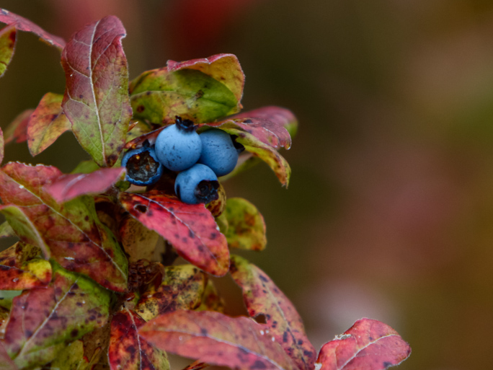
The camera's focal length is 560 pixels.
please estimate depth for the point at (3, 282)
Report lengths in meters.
About 0.087 meters from the camera.
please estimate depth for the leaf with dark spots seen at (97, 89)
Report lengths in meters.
About 0.093 meters from the camera.
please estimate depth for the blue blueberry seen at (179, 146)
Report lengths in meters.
About 0.093 meters from the camera.
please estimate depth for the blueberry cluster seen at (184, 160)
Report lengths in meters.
About 0.093 meters from the camera.
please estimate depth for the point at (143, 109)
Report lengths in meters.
About 0.106 meters from the camera.
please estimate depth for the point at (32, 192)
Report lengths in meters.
About 0.085 meters from the camera.
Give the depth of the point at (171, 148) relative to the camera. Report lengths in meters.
The camera is 0.093 meters from the point at (171, 148).
